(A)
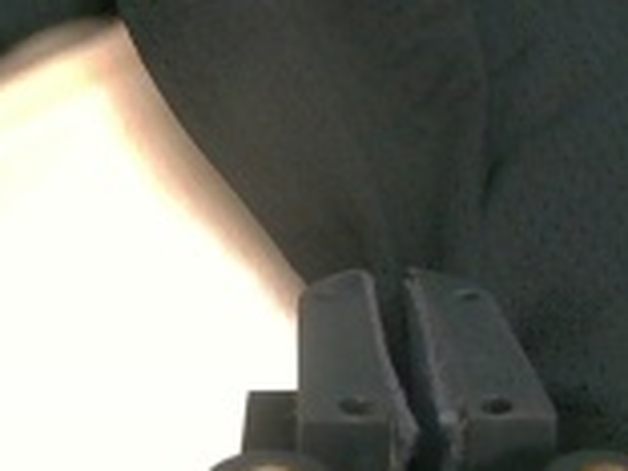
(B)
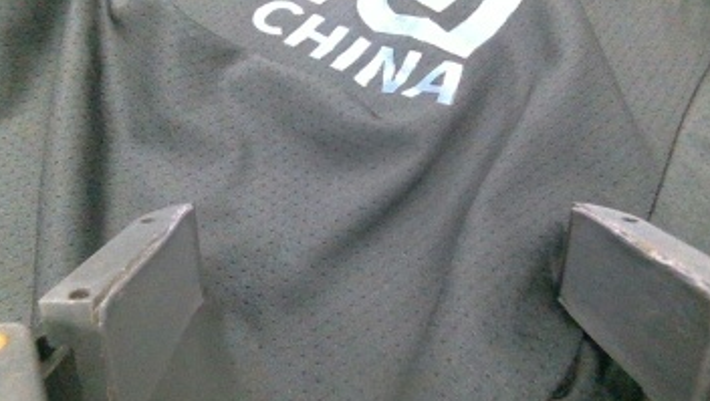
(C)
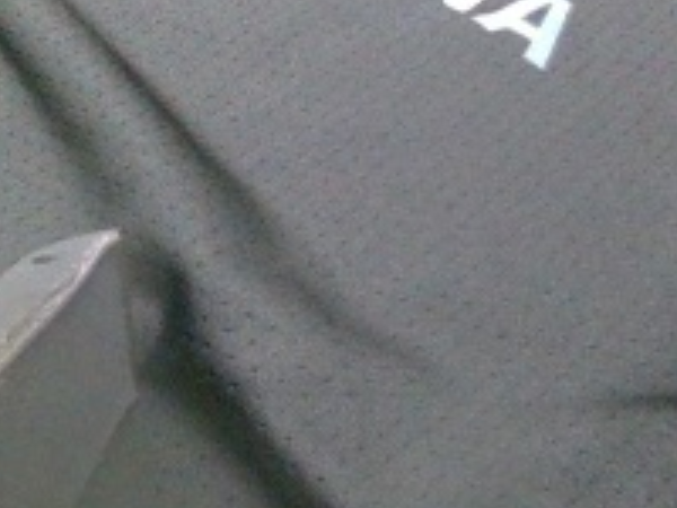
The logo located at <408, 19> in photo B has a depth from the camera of one hundred eighty-four millimetres.
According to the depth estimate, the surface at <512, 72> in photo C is one hundred forty-five millimetres from the camera.
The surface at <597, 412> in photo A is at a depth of one hundred five millimetres.
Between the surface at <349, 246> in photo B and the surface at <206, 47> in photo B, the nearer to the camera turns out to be the surface at <349, 246> in photo B.
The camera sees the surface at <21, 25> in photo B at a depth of one hundred seventy millimetres.
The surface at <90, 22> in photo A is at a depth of one hundred thirty-three millimetres.
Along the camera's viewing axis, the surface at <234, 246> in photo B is one hundred nineteen millimetres out.
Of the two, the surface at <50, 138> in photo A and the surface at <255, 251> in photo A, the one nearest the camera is the surface at <255, 251> in photo A.
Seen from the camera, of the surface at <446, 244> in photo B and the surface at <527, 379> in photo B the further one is the surface at <446, 244> in photo B.
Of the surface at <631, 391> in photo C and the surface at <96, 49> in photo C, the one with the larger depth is the surface at <96, 49> in photo C.
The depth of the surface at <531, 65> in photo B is one hundred sixty-eight millimetres.
